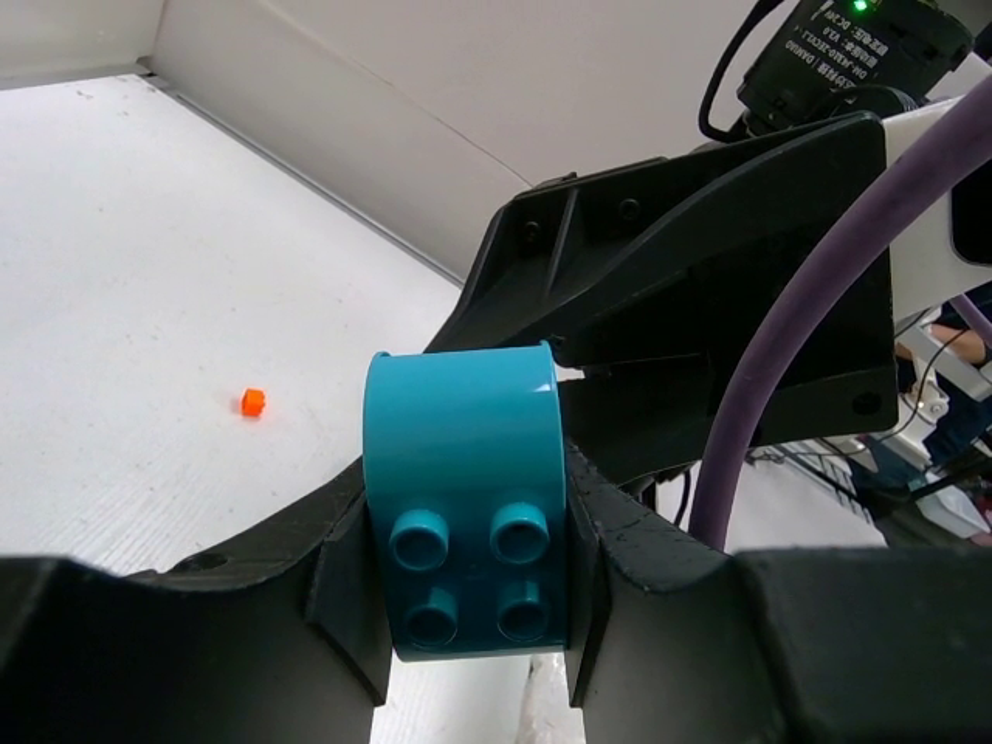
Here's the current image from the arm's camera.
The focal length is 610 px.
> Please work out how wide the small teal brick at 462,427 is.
3.3 cm
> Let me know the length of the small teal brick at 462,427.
5.5 cm
